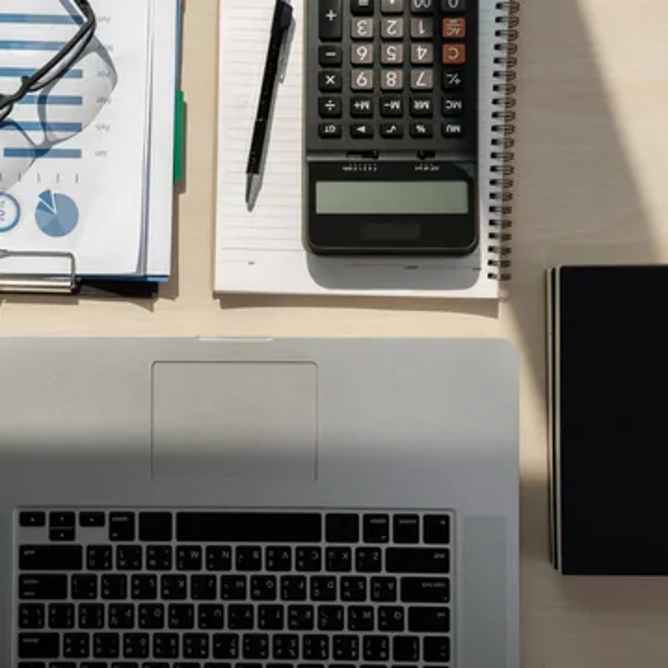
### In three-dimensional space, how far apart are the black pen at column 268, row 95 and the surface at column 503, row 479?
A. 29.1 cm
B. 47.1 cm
A

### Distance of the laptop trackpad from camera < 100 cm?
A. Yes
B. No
A

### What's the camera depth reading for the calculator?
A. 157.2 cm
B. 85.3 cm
B

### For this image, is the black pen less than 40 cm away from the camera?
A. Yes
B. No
B

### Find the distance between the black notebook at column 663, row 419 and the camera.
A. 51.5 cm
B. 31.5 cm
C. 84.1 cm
C

